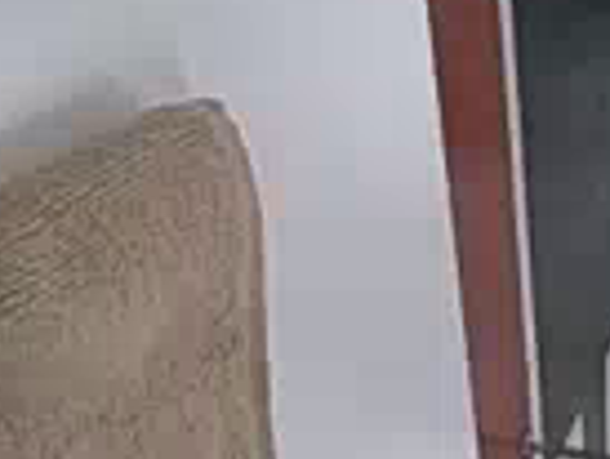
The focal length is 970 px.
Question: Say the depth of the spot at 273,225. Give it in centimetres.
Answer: The depth is 37 centimetres.

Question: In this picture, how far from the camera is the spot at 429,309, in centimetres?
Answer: Close to 50 centimetres.

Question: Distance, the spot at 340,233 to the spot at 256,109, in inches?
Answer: 3 inches

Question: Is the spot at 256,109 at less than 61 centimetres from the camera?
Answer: yes

